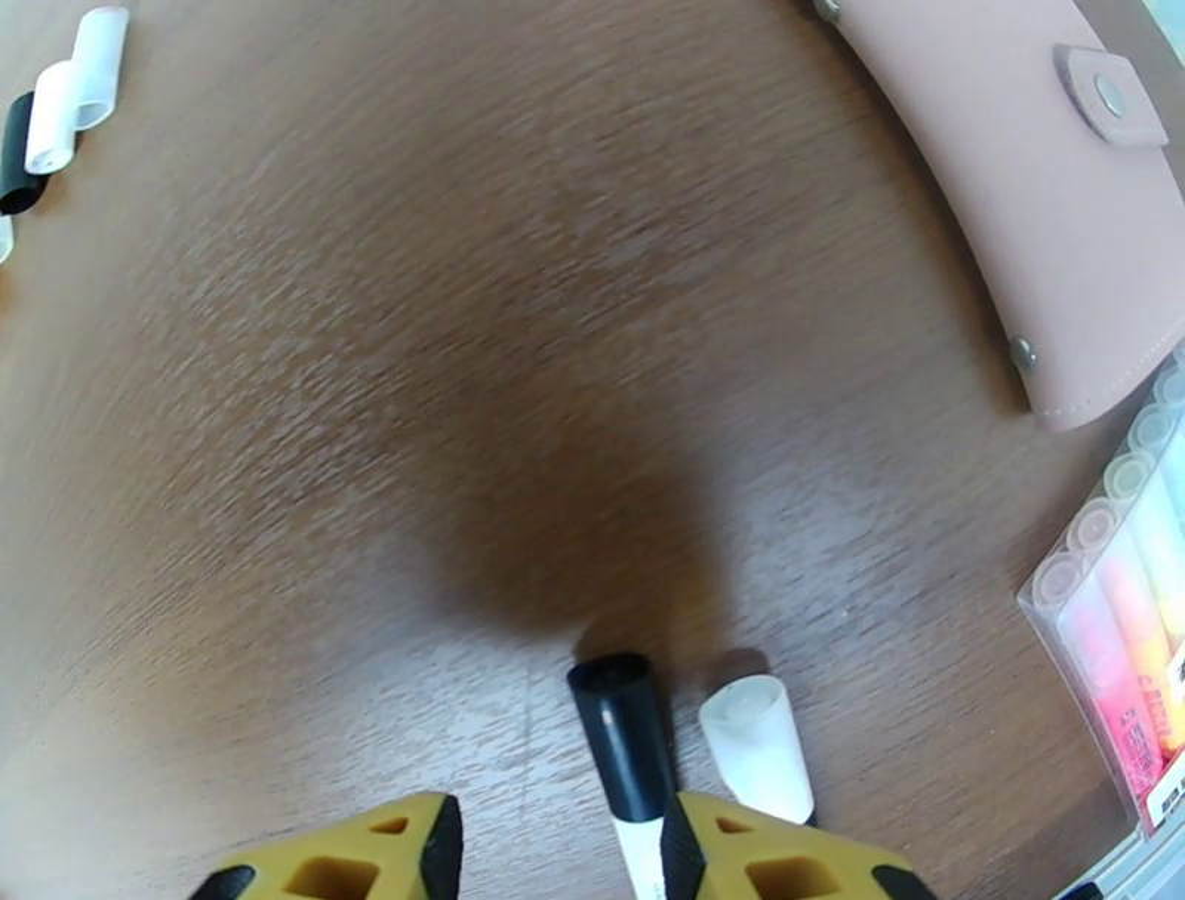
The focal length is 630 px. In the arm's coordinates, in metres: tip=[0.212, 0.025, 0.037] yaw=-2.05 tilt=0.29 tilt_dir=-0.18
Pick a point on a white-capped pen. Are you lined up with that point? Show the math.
White-capped pen: at (756, 749)
Going straight down, the gripper lands at: (598, 744)
Gap right in the picture ~ 0.029 m
Gap up in the picture ~ -0.001 m
Picture right, in the arm's axes = (cos(yaw), sin(yaw)) = (cos(-2.05), sin(-2.05)) = (-0.461, -0.887)
Picture up, in the arm's axes = (-sin(yaw), cos(yaw)) = (0.887, -0.461)
Move = gap right * picture right + gap up * picture up = 0.029 * (-0.461, -0.887) + (-0.001) * (0.887, -0.461) = (-0.014, -0.025) m
New position = tip + move = (0.212, 0.025) + (-0.014, -0.025) = (0.198, 0.000) m
Distance to move = sqrt((-0.014)**2 + (-0.025)**2) = 0.029 m
Lined up (within 0.02 m)? 0.029 >= 0.02, so no
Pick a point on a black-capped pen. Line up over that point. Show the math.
Black-capped pen: at (622, 727)
Going straight down, the gripper lands at: (598, 744)
Gap right in the picture ~ 0.005 m
Gap up in the picture ~ 0.004 m
Picture right, in the arm's axes = (cos(yaw), sin(yaw)) = (cos(-2.05), sin(-2.05)) = (-0.461, -0.887)
Picture up, in the arm's axes = (-sin(yaw), cos(yaw)) = (0.887, -0.461)
Move = gap right * picture right + gap up * picture up = 0.005 * (-0.461, -0.887) + 0.004 * (0.887, -0.461) = (0.001, -0.006) m
New position = tip + move = (0.212, 0.025) + (0.001, -0.006) = (0.213, 0.019) m
Distance to move = sqrt(0.001**2 + (-0.006)**2) = 0.006 m
Lined up already (within 0.02 m)? 0.006 < 0.02, so yes
